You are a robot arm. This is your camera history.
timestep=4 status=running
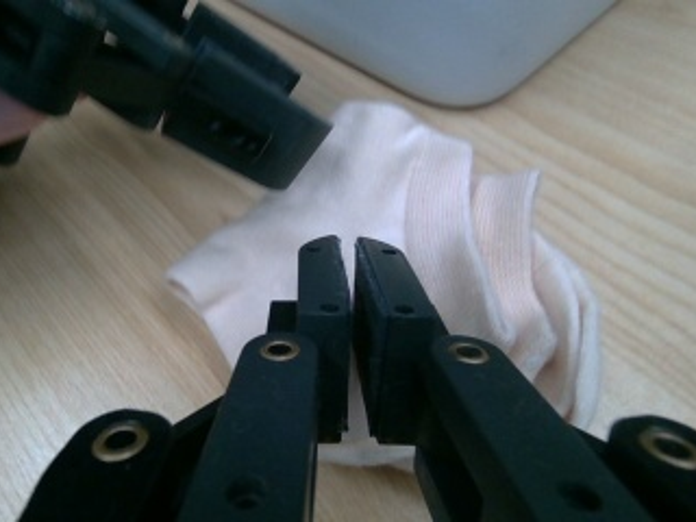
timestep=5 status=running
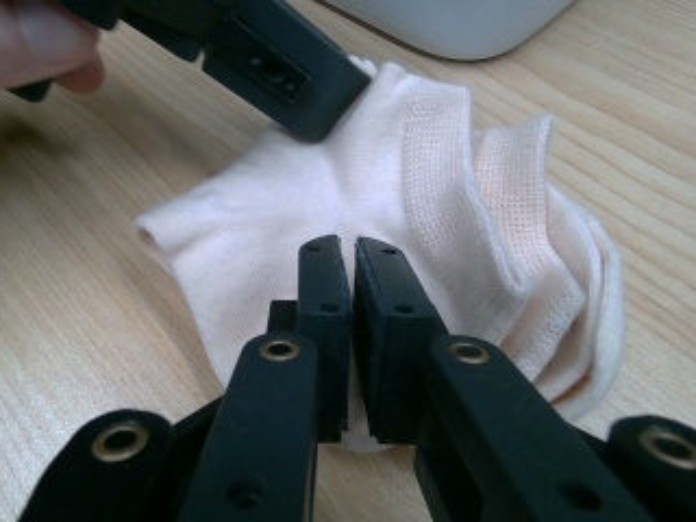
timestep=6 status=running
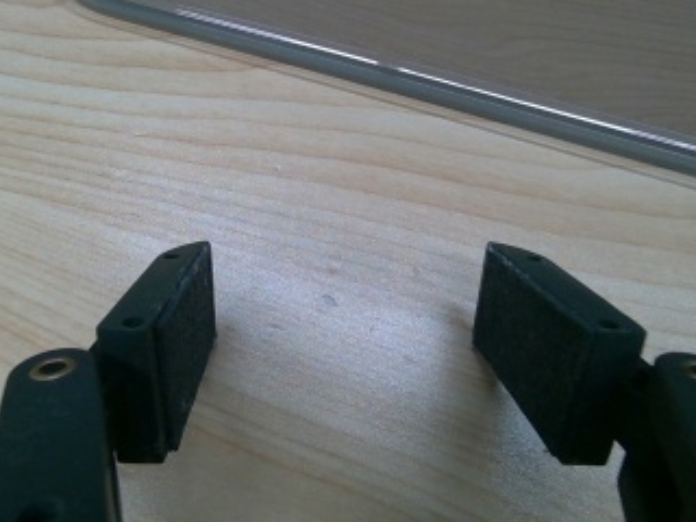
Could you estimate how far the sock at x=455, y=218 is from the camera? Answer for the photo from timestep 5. Around 9.8 centimeters.
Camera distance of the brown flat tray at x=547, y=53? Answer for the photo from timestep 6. About 15.5 centimeters from the camera.
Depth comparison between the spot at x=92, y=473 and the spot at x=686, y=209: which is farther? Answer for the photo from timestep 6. The spot at x=686, y=209 is further.
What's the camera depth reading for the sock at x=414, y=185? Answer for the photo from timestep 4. About 12.5 centimeters from the camera.
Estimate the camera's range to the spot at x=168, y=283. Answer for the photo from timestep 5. Depth: 12.3 centimeters.
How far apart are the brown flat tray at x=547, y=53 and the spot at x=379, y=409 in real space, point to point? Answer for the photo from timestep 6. Close to 12.5 centimeters.
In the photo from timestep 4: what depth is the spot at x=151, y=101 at 9.8 centimeters.
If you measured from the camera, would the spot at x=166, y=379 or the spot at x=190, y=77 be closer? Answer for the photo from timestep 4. The spot at x=190, y=77 sits closer.
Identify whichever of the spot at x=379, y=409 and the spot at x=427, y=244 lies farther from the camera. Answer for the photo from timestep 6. Looks like the spot at x=427, y=244.
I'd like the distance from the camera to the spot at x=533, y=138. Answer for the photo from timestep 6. The camera is 13.9 centimeters from the spot at x=533, y=138.
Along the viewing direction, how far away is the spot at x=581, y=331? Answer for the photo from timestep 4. The camera is 11.5 centimeters from the spot at x=581, y=331.
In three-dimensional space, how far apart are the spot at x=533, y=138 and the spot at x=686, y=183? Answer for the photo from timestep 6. Best guess: 4.1 centimeters.
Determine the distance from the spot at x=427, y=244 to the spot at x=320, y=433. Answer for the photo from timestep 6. I get 5.2 centimeters.
